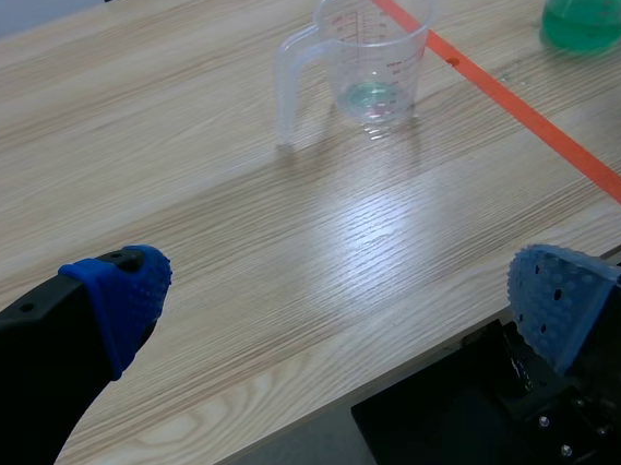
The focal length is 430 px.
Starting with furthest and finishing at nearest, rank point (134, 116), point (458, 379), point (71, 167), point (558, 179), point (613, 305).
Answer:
point (458, 379)
point (134, 116)
point (71, 167)
point (558, 179)
point (613, 305)

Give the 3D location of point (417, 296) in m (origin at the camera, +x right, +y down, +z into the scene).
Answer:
(0.072, 0.043, 0.288)

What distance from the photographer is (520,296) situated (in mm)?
101

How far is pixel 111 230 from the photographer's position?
34.9cm

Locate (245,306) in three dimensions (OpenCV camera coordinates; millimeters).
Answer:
(-46, 51, 298)

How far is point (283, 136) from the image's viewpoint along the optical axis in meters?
0.382

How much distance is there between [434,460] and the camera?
16.88 inches

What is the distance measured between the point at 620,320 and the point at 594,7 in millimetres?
416

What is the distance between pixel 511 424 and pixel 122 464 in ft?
1.216

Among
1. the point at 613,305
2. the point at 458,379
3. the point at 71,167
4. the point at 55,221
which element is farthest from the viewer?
the point at 458,379

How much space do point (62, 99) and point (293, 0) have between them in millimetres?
288

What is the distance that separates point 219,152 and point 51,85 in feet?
0.800

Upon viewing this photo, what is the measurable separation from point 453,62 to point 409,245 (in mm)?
218

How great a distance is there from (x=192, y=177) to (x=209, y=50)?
0.189 metres

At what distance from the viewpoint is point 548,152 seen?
0.346 metres

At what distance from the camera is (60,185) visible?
0.386m

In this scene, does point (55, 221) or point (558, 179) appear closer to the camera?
point (558, 179)

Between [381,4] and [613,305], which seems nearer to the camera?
[613,305]

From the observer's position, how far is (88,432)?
25.9 centimetres

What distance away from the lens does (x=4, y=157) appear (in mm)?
416

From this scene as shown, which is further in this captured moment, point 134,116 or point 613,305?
point 134,116

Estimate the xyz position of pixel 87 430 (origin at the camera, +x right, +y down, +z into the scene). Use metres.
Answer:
(-0.139, 0.124, 0.260)

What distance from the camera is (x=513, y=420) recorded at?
0.431m
